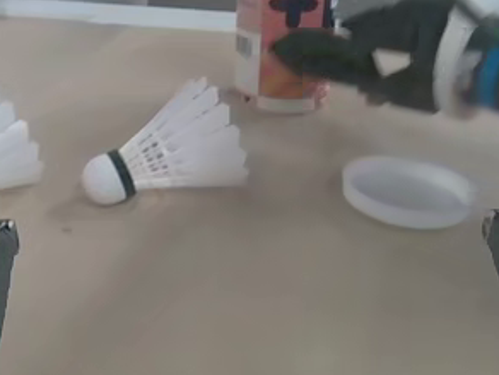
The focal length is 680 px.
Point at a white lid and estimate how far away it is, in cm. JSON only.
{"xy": [416, 194], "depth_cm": 36.4}
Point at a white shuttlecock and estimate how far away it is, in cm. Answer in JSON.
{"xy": [187, 149], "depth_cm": 34.5}
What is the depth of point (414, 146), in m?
0.445
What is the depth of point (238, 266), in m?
0.306
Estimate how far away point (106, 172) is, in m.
0.332
